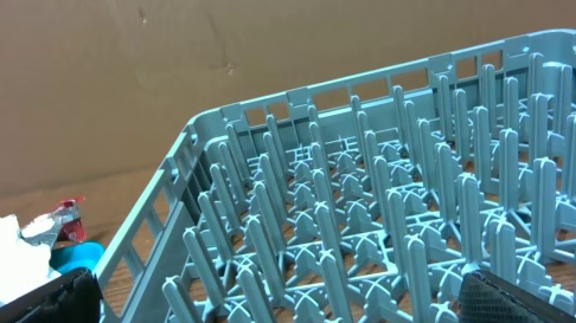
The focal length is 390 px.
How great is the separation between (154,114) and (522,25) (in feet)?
1.867

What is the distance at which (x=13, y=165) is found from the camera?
0.690 metres

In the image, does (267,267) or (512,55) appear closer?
(267,267)

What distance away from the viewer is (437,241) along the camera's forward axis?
33.3 centimetres

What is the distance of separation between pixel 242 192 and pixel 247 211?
0.086 feet

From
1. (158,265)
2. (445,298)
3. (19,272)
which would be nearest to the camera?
(445,298)

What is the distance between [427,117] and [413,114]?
0.118 ft

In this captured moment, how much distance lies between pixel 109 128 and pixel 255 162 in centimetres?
28.7

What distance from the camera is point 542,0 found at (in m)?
0.524

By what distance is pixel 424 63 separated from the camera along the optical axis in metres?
0.484

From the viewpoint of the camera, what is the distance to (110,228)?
20.60 inches

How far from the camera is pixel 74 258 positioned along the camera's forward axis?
1.439ft

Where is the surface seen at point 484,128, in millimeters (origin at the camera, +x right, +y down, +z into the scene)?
(189, -32, 374)

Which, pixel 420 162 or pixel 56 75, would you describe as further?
pixel 56 75

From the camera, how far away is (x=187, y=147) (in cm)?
46.7

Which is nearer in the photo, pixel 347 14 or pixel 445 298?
pixel 445 298

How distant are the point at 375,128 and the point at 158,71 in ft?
1.129

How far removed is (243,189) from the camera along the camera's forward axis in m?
0.487

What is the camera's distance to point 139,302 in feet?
0.984

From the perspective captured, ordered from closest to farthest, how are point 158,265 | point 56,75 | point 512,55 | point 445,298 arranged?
point 445,298 → point 158,265 → point 512,55 → point 56,75

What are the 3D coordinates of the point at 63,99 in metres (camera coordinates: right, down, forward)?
(-0.375, -0.103, 0.626)

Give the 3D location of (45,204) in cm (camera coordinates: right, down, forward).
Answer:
(-41.8, 7.4, 65.2)
